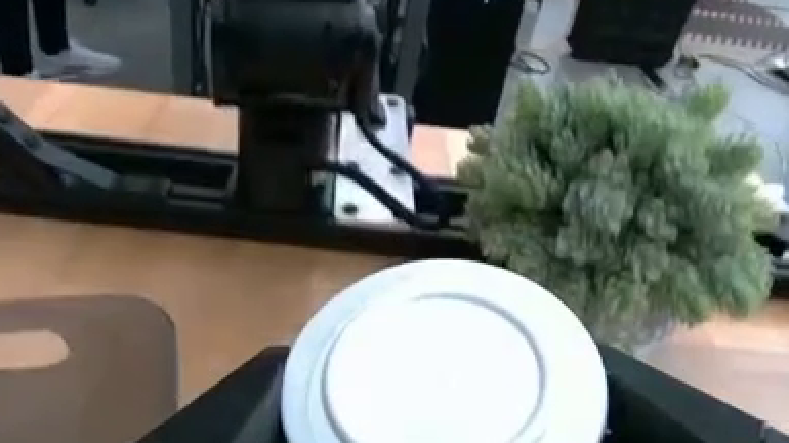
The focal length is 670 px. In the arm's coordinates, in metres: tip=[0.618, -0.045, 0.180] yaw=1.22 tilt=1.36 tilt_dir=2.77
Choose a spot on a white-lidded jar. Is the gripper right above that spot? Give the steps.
White-lidded jar: pixel (445, 384)
Going straight down, the gripper lands at: (432, 378)
Error right in the picture ≈ -0.001 m
Error up in the picture ≈ -0.016 m
Picture right, in the arm's axes = (cos(yaw), sin(yaw)) = (cos(1.22), sin(1.22)) = (0.344, 0.939)
Picture up, in the arm's axes = (-sin(yaw), cos(yaw)) = (-0.939, 0.344)
Move = error right × picture right + error up × picture up = -0.001 × (0.344, 0.939) + (-0.016) × (-0.939, 0.344) = (0.015, -0.006) m
New position = tip + move = (0.618, -0.045) + (0.015, -0.006) = (0.633, -0.051) m
Length of the move = √(0.015² + (-0.006)²) = 0.016 m
Lined up (within 0.02 m)? 0.016 < 0.02, so yes
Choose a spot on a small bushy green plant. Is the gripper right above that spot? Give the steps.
Small bushy green plant: pixel (615, 204)
Going straight down, the gripper lands at: (432, 378)
Error right in the picture ≈ 0.113 m
Error up in the picture ≈ 0.197 m
Picture right, in the arm's axes = (cos(yaw), sin(yaw)) = (cos(1.22), sin(1.22)) = (0.344, 0.939)
Picture up, in the arm's axes = (-sin(yaw), cos(yaw)) = (-0.939, 0.344)
Move = error right × picture right + error up × picture up = 0.113 × (0.344, 0.939) + 0.197 × (-0.939, 0.344) = (-0.146, 0.174) m
New position = tip + move = (0.618, -0.045) + (-0.146, 0.174) = (0.472, 0.129) m
Length of the move = √((-0.146)² + 0.174²) = 0.227 m
Lined up (within 0.02 m)? 0.227 ≥ 0.02, so no
